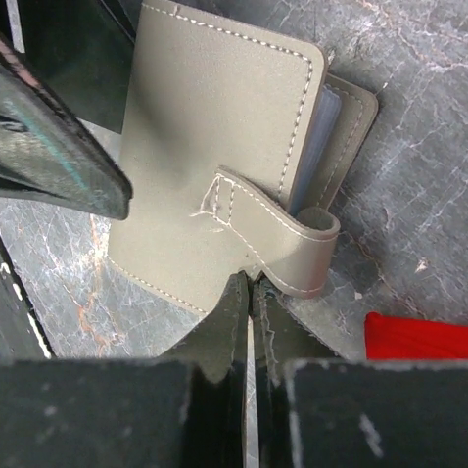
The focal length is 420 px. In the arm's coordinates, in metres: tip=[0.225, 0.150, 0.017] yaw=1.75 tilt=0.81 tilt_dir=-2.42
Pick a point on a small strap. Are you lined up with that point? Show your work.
Small strap: at (289, 243)
Going straight down, the gripper lands at: (272, 270)
Error right in the image ≈ 0.023 m
Error up in the image ≈ 0.020 m
Image right, in the arm's axes = (cos(yaw), sin(yaw)) = (cos(1.75), sin(1.75)) = (-0.178, 0.984)
Image up, in the arm's axes = (-sin(yaw), cos(yaw)) = (-0.984, -0.178)
Move = error right × image right + error up × image up = 0.023 × (-0.178, 0.984) + 0.020 × (-0.984, -0.178) = (-0.024, 0.019) m
Target = tip + move = (0.225, 0.150) + (-0.024, 0.019) = (0.201, 0.169) m
Length of the move = √((-0.024)² + 0.019²) = 0.031 m
Lined up (within 0.02 m)? 0.031 ≥ 0.02, so no
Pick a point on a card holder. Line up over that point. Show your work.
Card holder: at (229, 78)
Going straight down, the gripper lands at: (272, 270)
Error right in the image ≈ 0.001 m
Error up in the image ≈ 0.066 m
Image right, in the arm's axes = (cos(yaw), sin(yaw)) = (cos(1.75), sin(1.75)) = (-0.178, 0.984)
Image up, in the arm's axes = (-sin(yaw), cos(yaw)) = (-0.984, -0.178)
Move = error right × image right + error up × image up = 0.001 × (-0.178, 0.984) + 0.066 × (-0.984, -0.178) = (-0.065, -0.011) m
Target = tip + move = (0.225, 0.150) + (-0.065, -0.011) = (0.160, 0.139) m
Length of the move = √((-0.065)² + (-0.011)²) = 0.066 m
Lined up before moving (within 0.02 m)? 0.066 ≥ 0.02, so no
